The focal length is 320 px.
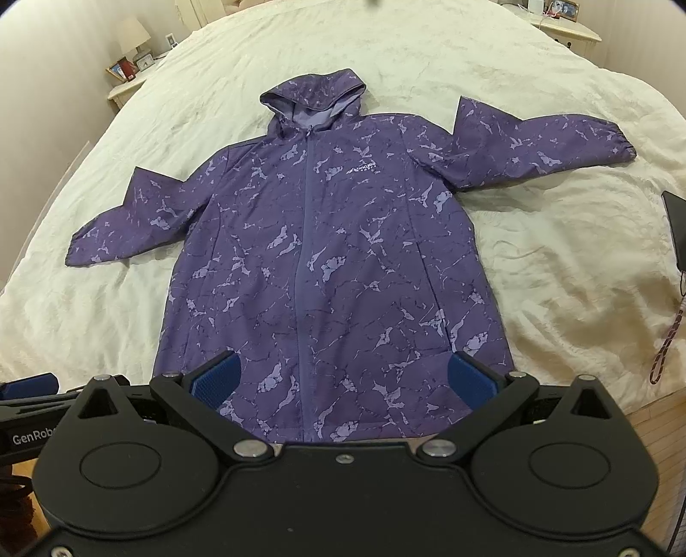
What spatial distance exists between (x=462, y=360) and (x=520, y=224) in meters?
0.36

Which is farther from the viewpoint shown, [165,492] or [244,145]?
[244,145]

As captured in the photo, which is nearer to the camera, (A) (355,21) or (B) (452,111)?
(B) (452,111)

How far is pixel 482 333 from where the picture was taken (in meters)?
0.33

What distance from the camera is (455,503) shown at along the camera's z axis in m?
0.04

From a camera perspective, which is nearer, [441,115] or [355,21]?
[441,115]

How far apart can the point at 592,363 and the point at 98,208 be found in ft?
3.12

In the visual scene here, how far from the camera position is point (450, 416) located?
30.4 centimetres

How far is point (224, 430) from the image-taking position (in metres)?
0.06

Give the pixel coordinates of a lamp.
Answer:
(132, 36)

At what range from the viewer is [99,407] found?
2.75 inches

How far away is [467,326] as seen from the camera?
0.34m

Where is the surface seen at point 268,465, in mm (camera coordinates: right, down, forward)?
(-15, 34, 54)

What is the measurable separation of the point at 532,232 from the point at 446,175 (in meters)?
0.14

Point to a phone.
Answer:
[677, 231]

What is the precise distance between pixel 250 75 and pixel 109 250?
63.8 centimetres

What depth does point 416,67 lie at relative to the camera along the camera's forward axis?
2.087 ft

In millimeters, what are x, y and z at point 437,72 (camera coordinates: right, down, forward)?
(219, -514, 608)

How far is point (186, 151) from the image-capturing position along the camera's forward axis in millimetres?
592
